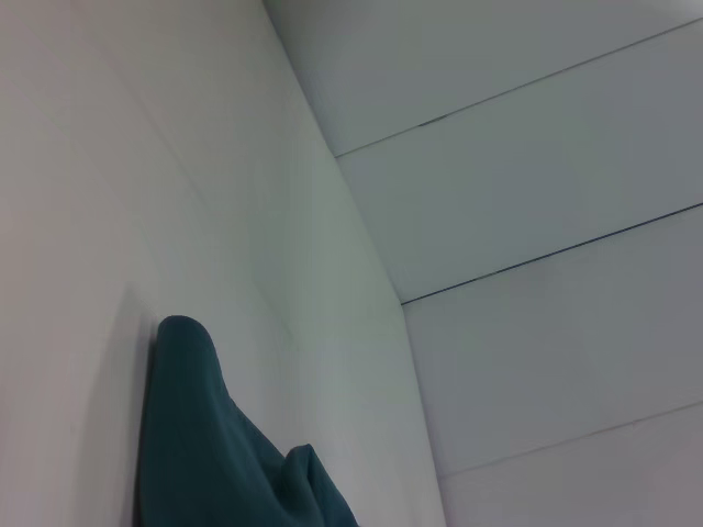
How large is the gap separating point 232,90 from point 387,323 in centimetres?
55.1

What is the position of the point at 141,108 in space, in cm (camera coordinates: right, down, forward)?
(-12.5, -9.9, 41.6)

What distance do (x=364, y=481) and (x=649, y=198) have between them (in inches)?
32.73

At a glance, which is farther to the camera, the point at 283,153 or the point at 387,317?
the point at 387,317

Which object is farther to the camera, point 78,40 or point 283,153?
point 283,153

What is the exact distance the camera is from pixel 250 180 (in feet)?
1.980

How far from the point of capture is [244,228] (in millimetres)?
538

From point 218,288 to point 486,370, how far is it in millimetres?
834

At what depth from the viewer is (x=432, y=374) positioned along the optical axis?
1223mm

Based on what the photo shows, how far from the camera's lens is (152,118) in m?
0.429

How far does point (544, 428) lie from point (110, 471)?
0.928 metres

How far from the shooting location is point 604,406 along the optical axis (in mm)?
1064

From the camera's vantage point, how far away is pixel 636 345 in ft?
3.632

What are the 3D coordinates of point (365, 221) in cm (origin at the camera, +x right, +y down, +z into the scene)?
(3.8, -8.5, 121.0)

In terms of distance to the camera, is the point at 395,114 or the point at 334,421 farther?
the point at 395,114

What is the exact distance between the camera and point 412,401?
3.593ft

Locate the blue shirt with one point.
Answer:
[199, 440]

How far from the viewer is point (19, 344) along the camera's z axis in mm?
241
